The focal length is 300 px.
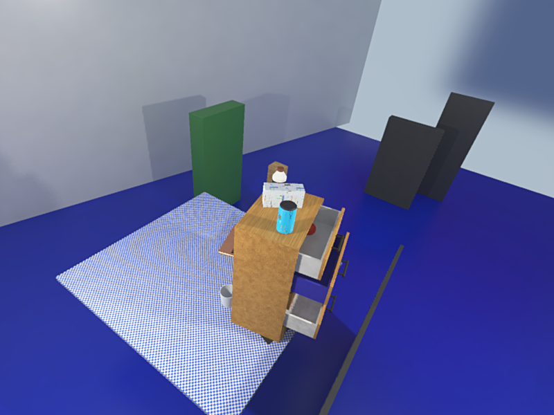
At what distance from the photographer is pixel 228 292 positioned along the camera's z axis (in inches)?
64.42

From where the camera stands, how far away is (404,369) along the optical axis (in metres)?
2.084

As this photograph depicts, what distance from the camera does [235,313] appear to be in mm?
1487

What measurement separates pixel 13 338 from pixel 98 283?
92.0cm

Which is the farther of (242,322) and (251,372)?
(242,322)

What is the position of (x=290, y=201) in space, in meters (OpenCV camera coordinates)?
(0.051, -0.022, 1.138)

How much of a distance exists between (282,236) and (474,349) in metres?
2.081

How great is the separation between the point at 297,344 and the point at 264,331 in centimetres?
78.9

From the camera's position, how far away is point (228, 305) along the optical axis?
1594mm

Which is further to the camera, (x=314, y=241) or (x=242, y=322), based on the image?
(x=242, y=322)

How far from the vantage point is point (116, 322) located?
4.837 feet

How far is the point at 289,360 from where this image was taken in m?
2.045

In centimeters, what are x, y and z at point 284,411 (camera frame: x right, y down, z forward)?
(4.3, 122.1, 179.5)

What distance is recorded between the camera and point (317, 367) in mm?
2029

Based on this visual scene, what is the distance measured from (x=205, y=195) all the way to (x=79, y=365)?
1.375 m

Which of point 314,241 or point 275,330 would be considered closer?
point 314,241

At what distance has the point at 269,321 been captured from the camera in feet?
4.655
